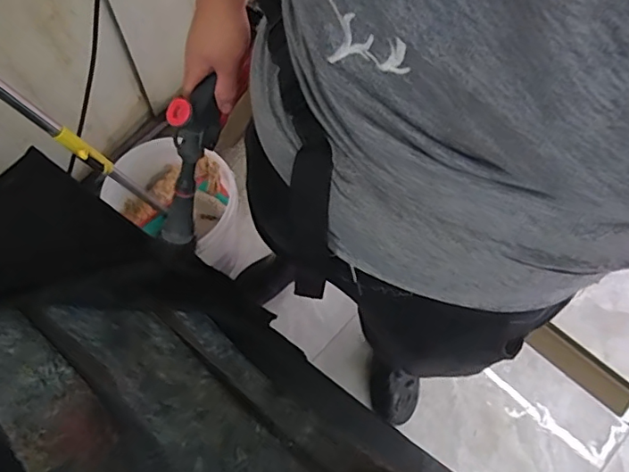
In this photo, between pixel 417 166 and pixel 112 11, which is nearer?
pixel 417 166

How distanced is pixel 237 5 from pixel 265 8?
3.98 inches

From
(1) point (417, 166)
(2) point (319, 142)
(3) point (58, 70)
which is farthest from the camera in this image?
(3) point (58, 70)

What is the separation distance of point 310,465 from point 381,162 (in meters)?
0.350

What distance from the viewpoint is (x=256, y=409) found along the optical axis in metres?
0.636

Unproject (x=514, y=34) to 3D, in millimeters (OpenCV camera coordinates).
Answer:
(78, -80, 223)

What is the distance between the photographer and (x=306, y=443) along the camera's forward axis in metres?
0.588

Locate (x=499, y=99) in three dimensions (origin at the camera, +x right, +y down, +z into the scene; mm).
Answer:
(78, -59, 242)

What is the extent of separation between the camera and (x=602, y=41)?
0.202 m

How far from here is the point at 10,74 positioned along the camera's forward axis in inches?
40.13

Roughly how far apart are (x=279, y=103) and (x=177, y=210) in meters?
0.304

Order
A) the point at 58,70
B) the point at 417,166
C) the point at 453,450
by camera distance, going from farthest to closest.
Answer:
the point at 453,450 > the point at 58,70 > the point at 417,166

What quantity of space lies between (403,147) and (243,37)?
0.301 m

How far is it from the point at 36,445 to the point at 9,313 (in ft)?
0.611

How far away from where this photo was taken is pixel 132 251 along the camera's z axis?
743 millimetres

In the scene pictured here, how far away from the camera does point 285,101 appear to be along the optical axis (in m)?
0.402

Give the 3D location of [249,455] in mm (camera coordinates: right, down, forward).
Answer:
(-73, 242, 597)

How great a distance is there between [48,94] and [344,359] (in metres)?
0.929

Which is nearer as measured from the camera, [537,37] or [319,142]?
[537,37]

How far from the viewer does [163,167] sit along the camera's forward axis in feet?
4.160

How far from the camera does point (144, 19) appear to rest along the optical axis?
1.195 meters

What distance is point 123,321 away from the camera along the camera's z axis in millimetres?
703

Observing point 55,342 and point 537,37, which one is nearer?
point 537,37
